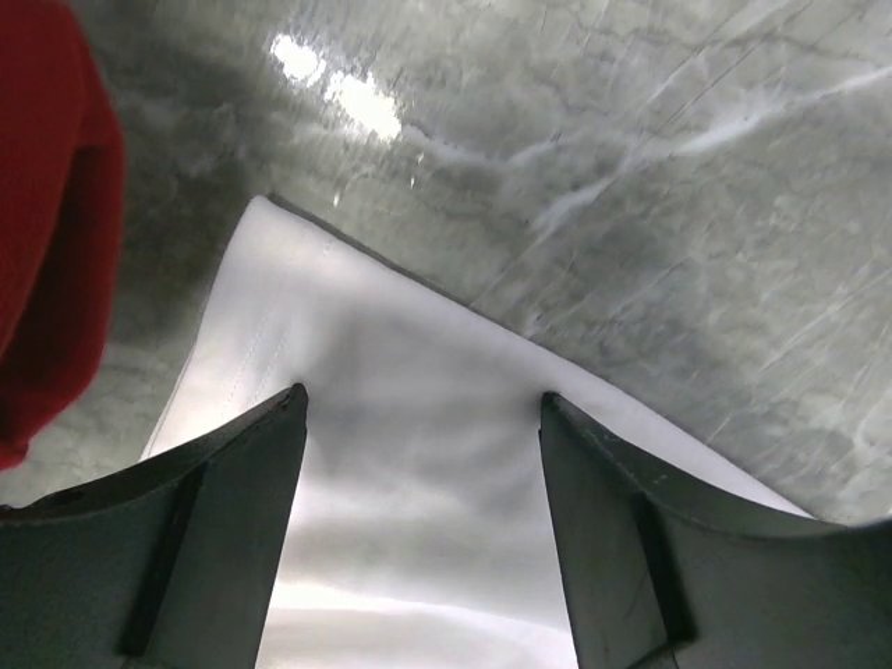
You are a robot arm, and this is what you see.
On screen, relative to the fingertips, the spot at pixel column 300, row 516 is lower.
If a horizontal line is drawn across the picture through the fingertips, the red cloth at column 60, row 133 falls above it.
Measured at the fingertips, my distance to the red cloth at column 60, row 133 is 4.0in.
